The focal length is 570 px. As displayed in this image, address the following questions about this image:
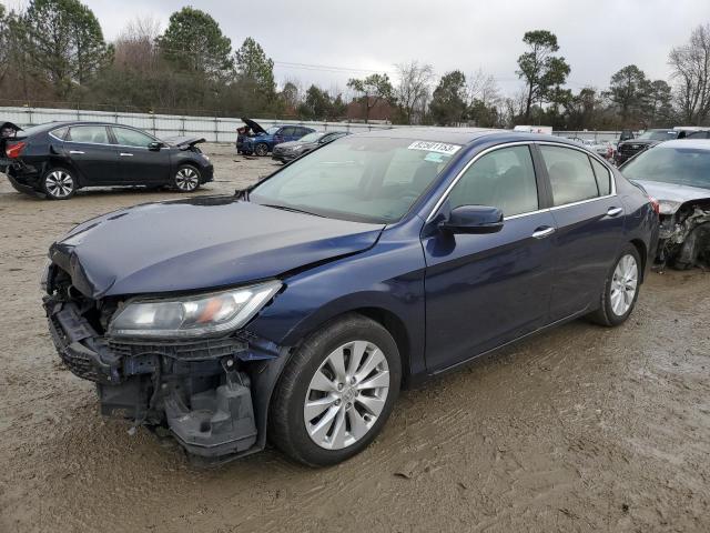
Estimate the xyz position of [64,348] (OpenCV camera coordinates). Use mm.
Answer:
(-1331, 374, 2627)

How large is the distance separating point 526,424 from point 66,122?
11.0 metres

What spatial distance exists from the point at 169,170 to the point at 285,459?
10902mm

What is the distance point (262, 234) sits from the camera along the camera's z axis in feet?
9.46

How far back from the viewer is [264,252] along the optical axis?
2.64 metres

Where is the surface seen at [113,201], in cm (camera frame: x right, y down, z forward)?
(-481, -129, 1141)

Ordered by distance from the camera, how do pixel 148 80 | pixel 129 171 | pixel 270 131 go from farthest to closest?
pixel 148 80
pixel 270 131
pixel 129 171

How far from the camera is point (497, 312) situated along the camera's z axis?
3.49 metres

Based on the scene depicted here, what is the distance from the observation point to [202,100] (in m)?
49.3

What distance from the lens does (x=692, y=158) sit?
7.77m

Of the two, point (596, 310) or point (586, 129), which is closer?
point (596, 310)

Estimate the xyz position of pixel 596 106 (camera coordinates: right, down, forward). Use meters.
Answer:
(27.10, -18.00, 64.31)

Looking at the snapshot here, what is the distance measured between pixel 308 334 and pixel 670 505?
1862 mm

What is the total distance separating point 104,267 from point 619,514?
8.54 ft

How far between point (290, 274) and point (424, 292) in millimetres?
792

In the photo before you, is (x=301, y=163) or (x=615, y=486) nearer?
(x=615, y=486)

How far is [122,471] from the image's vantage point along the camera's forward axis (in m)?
2.80

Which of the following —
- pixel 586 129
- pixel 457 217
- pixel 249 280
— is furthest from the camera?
pixel 586 129

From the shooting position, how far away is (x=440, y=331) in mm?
3164

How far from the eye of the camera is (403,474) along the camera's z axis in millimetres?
2836

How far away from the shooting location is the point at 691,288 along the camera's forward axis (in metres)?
6.32

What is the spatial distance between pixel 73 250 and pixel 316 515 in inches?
69.7

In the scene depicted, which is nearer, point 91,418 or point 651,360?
point 91,418
